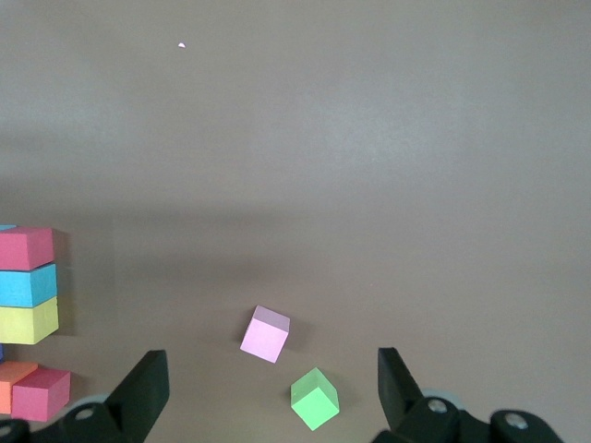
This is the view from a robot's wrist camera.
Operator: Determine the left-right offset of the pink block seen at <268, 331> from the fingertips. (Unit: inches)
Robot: left 1.3 inches
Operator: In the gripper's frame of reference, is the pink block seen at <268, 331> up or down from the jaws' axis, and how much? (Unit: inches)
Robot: down 6.5 inches
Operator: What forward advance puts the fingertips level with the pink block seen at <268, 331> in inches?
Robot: 15.8 inches
